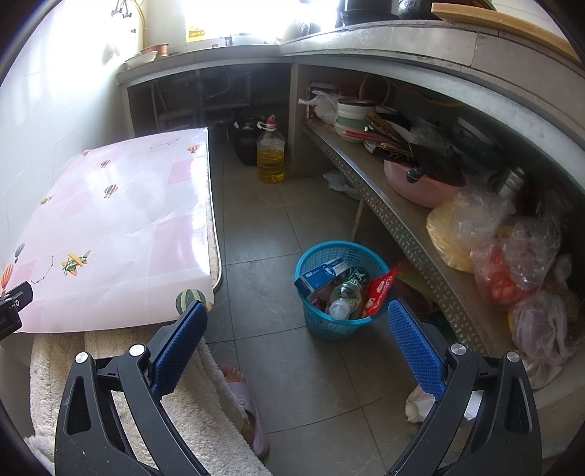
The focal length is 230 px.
Tell me how far into the scene the metal shelf at (399, 216) sits, measured from the camera. Write "unknown" for anything that's not in the picture.
=> roughly 48.0cm
At which pixel can you see any table, and how far away, in centimeters? Write "unknown" for anything that's not in the picture.
=> (121, 219), 25.9cm
Tell me the distance from the camera to the blue plastic basket. Write "unknown" for anything that's not in the picture.
=> roughly 46.3cm
